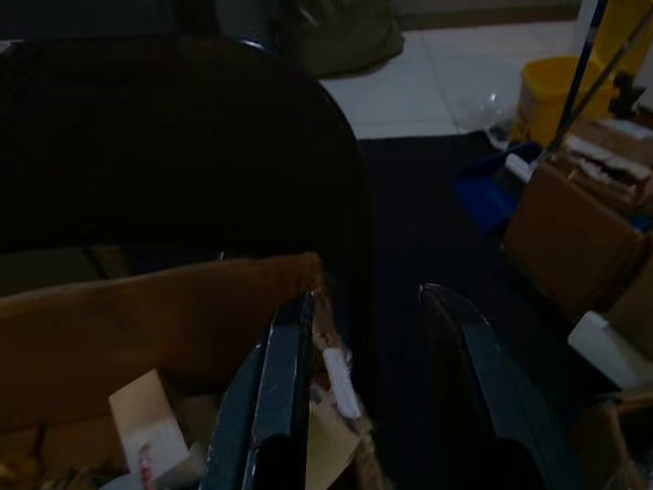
Taking depth into account, the surface at 573,105 and the surface at 247,237 are forty-one inches apart.
The 3D distance between the surface at 566,123 and the surface at 166,410 comes to forty-three inches.
Seen from the camera, the surface at 566,123 lies further off than the surface at 244,469 by about forty inches.
The surface at 579,299 sits deeper in the scene than the surface at 247,237, by twenty inches.
The picture puts the surface at 166,410 at a depth of fifteen inches.
The estimated distance from the surface at 244,469 to the surface at 579,299 is thirty-seven inches.
